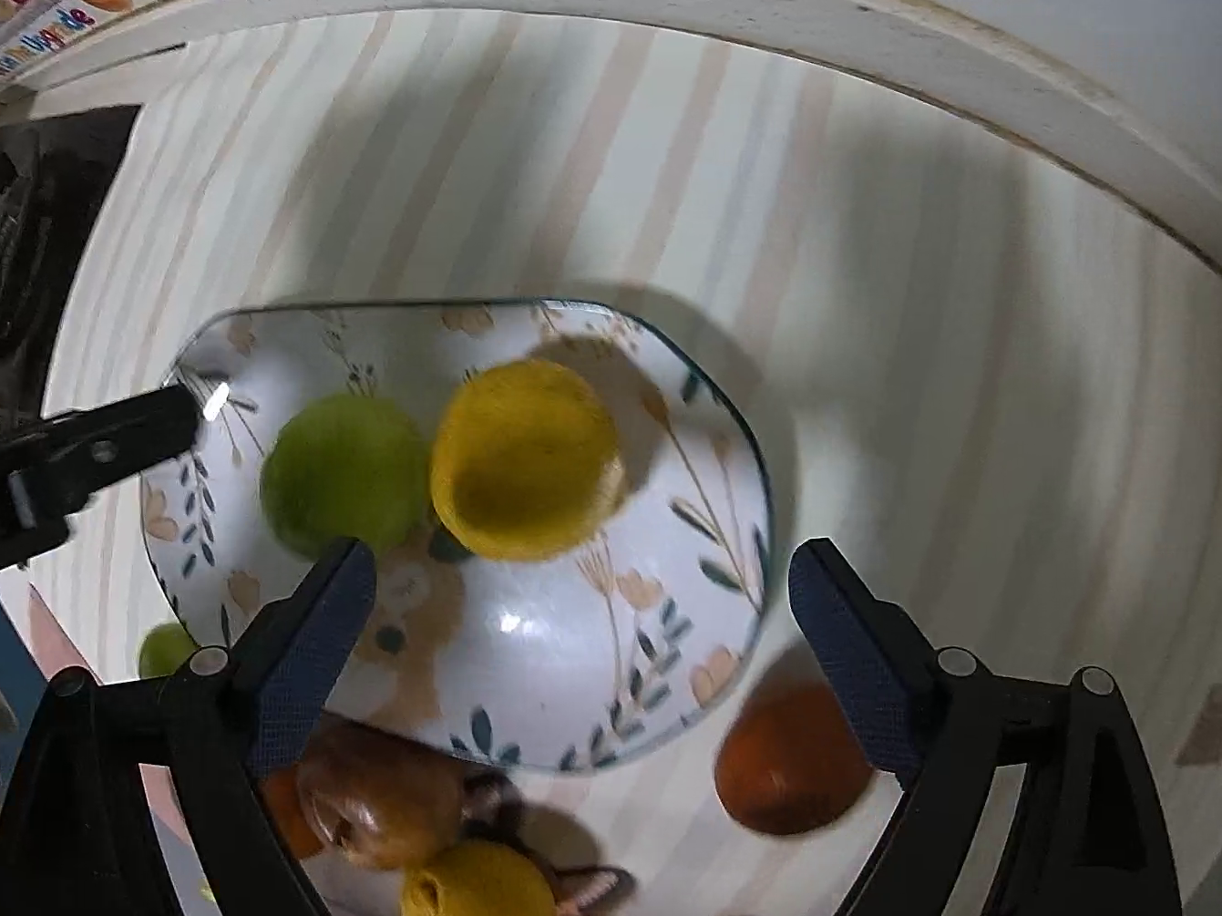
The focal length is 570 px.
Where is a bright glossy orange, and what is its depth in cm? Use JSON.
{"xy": [794, 767], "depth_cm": 12.7}
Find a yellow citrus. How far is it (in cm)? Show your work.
Pixel: (526, 451)
Opposite edges: (527, 359), (527, 559)
Span in the image = 559 - 359 = 200 px
Real span ~ 5.3 cm
Distance = focal length * real span / span in the image = 570 * 5.3 / 200 = 15.1 cm
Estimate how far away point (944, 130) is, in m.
0.182
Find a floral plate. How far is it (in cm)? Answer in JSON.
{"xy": [586, 656], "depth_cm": 18.0}
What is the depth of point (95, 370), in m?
0.273
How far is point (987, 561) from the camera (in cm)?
16.2
